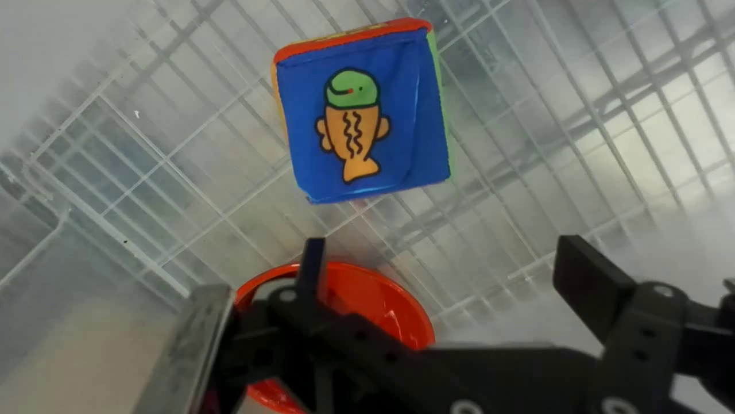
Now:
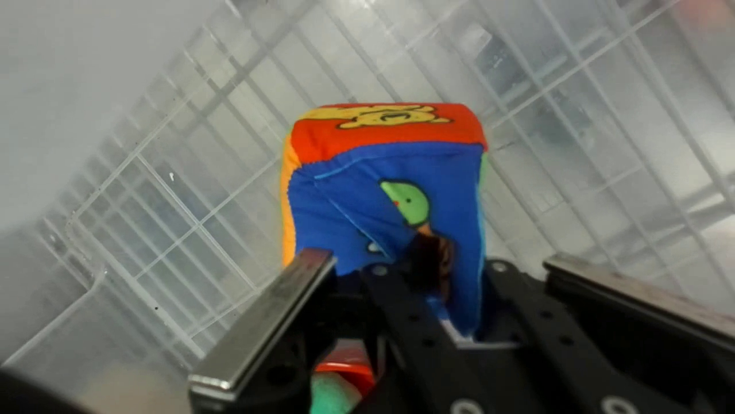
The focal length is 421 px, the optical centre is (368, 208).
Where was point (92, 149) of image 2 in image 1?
[49, 90]
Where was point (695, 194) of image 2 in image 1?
[572, 116]
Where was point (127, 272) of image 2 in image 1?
[93, 209]
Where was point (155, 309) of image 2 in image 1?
[123, 243]
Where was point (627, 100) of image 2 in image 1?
[524, 41]
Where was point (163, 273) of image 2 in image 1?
[130, 209]
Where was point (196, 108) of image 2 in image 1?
[159, 48]
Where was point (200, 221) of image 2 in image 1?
[166, 155]
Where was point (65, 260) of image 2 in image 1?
[24, 202]
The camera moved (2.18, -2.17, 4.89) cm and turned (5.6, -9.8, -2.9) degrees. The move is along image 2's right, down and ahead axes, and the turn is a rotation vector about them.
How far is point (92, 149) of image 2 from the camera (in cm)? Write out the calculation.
In image 1: (49, 90)
Lens distortion: small
Corrected for the turn = (49, 90) rotated by (-5.6, 9.8, 2.9) degrees = (160, 131)
Shift in x = 160 - 92 = 68 px
Pixels from centre = 160 - 368 = -208 px
Depth = (focal length × move right - pixels from centre × move ahead) / shift = (421 × 2.18 - (-208) × 4.89) / 68 = (917.78 - (-1017.12)) / 68 = 1934.9 / 68 = 28.5 cm
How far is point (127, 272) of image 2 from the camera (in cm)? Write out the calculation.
In image 1: (93, 209)
Lens distortion: small
Corrected for the turn = (93, 209) rotated by (-5.6, 9.8, 2.9) degrees = (185, 237)
Shift in x = 185 - 127 = 58 px
Pixels from centre = 185 - 368 = -183 px
Depth = (focal length × move right - pixels from centre × move ahead) / shift = (421 × 2.18 - (-183) × 4.89) / 58 = (917.78 - (-894.87)) / 58 = 1812.65 / 58 = 31.3 cm
